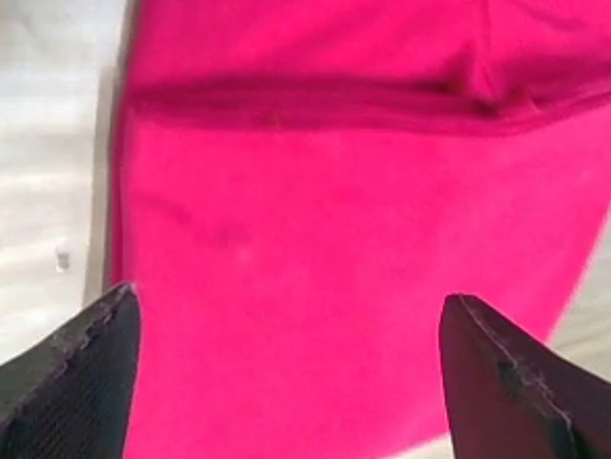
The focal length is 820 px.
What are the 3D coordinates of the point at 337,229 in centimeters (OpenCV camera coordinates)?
(1.0, 0.0, 25.8)

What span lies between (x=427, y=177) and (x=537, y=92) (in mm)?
46

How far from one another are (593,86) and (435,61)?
7.8 centimetres

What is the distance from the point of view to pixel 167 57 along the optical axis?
0.20 m

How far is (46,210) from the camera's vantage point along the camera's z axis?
0.21 metres

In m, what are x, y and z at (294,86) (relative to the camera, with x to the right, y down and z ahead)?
(-0.003, -0.038, 0.217)

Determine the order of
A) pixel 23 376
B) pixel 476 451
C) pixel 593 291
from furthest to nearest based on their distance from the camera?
pixel 593 291 > pixel 476 451 > pixel 23 376

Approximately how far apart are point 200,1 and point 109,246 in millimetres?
76

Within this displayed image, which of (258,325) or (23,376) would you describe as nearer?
(23,376)

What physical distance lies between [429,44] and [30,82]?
0.11m

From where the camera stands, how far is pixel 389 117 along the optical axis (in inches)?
9.28

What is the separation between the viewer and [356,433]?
341 millimetres

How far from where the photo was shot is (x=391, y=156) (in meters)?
0.25

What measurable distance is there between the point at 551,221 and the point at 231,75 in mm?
165

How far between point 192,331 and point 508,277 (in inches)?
5.31

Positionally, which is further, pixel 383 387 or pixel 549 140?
pixel 383 387

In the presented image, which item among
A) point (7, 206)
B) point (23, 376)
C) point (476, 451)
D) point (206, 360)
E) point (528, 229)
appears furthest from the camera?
point (528, 229)

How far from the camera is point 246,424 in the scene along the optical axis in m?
0.30

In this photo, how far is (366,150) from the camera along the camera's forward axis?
24.1 cm

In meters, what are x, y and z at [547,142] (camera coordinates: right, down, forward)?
(0.083, -0.030, 0.280)

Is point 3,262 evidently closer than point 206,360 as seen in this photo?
Yes

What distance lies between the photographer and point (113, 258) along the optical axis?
0.23 metres

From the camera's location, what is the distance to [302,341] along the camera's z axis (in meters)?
0.29
